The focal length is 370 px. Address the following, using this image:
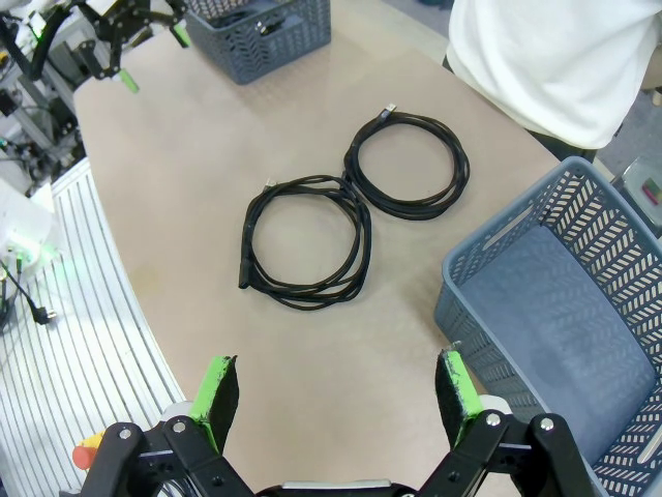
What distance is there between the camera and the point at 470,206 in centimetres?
45.5

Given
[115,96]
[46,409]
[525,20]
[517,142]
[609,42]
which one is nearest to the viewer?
[609,42]

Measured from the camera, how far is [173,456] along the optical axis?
0.083m

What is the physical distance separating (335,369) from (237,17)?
29.49 inches

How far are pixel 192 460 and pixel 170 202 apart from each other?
489 mm

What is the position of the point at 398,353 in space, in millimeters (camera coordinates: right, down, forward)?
(74, 105, 391)

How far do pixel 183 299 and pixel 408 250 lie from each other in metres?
0.282

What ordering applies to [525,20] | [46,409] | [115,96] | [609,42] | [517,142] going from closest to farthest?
[609,42], [525,20], [517,142], [46,409], [115,96]

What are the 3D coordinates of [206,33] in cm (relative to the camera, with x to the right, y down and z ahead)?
(-20.9, -37.4, 52.9)

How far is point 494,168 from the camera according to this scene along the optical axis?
1.565ft

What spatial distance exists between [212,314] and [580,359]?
1.455 ft

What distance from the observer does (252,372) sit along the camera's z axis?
0.398 m

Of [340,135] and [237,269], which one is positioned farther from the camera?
[340,135]

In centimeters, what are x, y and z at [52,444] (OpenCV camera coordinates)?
(-52.3, 35.4, 49.6)

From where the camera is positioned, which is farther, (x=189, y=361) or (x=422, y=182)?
(x=422, y=182)

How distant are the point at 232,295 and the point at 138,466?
36.6cm

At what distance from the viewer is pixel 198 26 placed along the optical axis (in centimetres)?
54.5

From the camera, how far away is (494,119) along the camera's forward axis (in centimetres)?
51.4

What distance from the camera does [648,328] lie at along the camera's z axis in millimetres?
329

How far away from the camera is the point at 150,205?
0.508 meters

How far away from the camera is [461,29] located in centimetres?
49.8

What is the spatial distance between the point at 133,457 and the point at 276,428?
0.322 metres

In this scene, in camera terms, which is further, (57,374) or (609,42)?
(57,374)
